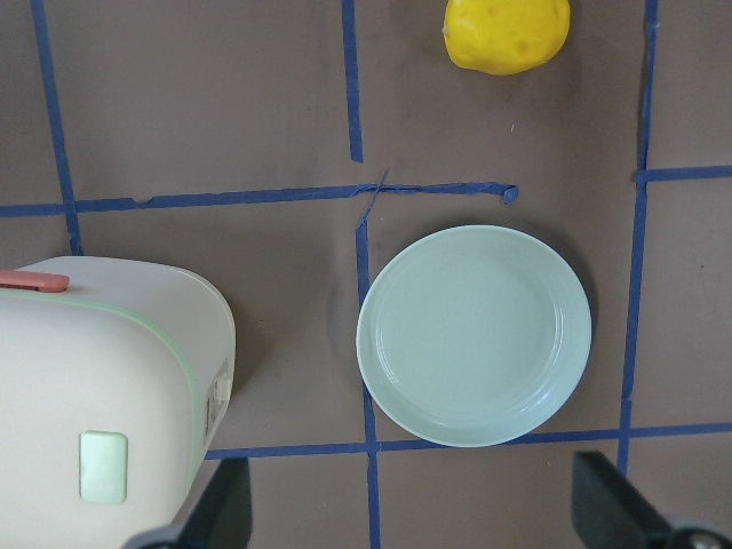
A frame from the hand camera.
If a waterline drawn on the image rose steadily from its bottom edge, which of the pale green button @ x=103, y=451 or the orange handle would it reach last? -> the orange handle
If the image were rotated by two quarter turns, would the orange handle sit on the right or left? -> right
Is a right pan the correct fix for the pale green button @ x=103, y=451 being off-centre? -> no
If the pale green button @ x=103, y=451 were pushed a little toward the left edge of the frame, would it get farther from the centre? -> yes
